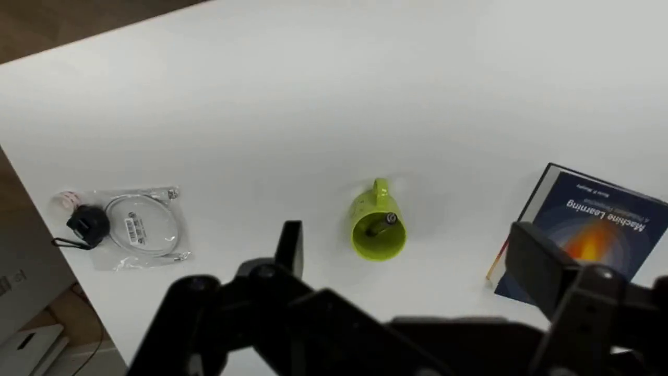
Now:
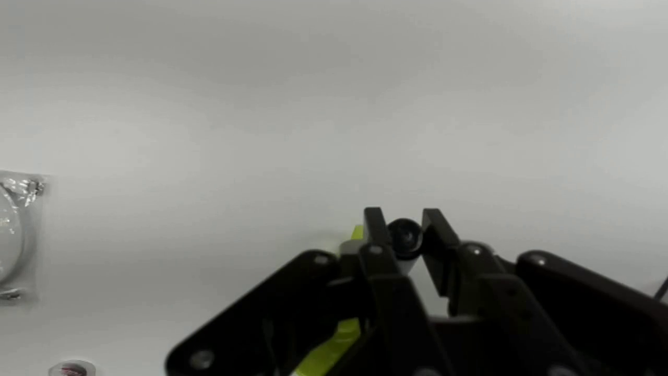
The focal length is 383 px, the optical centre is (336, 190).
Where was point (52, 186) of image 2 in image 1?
[181, 192]
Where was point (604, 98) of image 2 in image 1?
[504, 73]
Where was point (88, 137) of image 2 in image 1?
[197, 157]
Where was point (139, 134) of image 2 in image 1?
[229, 149]
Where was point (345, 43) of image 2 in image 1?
[346, 67]
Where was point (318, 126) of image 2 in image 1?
[340, 122]
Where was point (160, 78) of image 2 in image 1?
[234, 112]
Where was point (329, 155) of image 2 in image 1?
[350, 138]
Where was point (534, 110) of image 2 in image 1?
[466, 88]
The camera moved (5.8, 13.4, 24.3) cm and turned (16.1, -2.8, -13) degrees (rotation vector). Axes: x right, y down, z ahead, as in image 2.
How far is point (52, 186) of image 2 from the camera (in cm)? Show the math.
Match in image 1: (181, 192)
Lens distortion: small
Corrected for the turn = (181, 192) rotated by (-16.1, 2.8, 13) degrees = (190, 267)
Shift in x = 190 − 52 = 138 px
Pixels from centre = 190 − 336 = -146 px
Depth = (focal length × move right − pixels from centre × move ahead) ÷ shift = (383 × 5.8 − (-146) × 24.3) ÷ 138 = (2221.4 − (-3547.8)) ÷ 138 = 5769.2 ÷ 138 = 41.8 cm
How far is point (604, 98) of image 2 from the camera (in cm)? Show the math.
Match in image 1: (504, 73)
Lens distortion: small
Corrected for the turn = (504, 73) rotated by (-16.1, 2.8, 13) degrees = (531, 224)
Shift in y = 224 − 98 = 126 px
Pixels from centre = 224 − 190 = 34 px
Depth = (focal length × move down − pixels from centre × move ahead) ÷ shift = (383 × 13.4 − 34 × 24.3) ÷ 126 = (5132.2 − 826.2) ÷ 126 = 4306 ÷ 126 = 34.2 cm
